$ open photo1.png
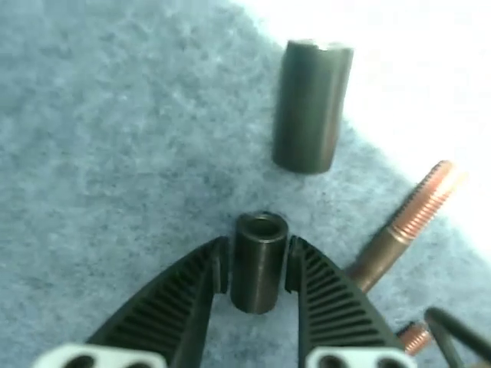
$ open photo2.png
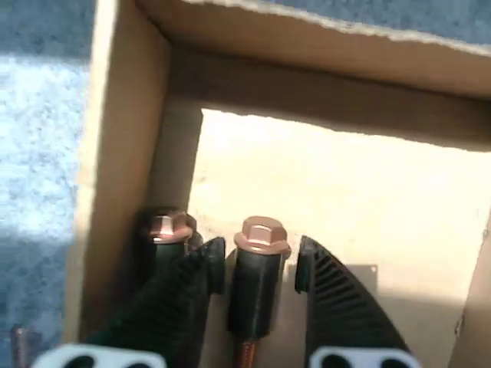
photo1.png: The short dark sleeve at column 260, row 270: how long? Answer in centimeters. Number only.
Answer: 3.7
